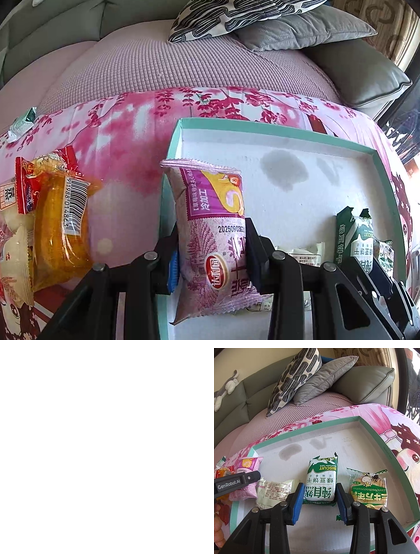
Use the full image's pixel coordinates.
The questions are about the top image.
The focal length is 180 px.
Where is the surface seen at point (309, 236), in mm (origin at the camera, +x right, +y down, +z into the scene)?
(93, 62, 138)

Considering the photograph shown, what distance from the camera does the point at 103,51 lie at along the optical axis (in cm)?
30.0

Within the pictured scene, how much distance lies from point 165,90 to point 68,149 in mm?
152

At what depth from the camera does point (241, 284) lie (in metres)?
0.080

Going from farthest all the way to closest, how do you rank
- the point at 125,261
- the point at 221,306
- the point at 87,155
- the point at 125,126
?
1. the point at 125,126
2. the point at 87,155
3. the point at 125,261
4. the point at 221,306

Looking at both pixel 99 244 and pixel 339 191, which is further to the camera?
pixel 339 191

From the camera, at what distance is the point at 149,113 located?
0.193 meters

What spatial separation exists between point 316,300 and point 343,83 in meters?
0.471

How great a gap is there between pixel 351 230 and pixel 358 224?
0.010 meters

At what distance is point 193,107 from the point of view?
20.2 centimetres

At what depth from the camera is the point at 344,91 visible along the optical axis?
0.306 m

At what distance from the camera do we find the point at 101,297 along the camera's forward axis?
4.5 cm

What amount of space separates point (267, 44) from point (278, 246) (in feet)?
1.255

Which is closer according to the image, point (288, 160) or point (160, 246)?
point (160, 246)

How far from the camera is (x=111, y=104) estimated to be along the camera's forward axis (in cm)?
20.0

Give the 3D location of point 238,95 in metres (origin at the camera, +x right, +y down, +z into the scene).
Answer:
(0.038, -0.102, 0.223)

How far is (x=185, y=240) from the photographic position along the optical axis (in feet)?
0.289
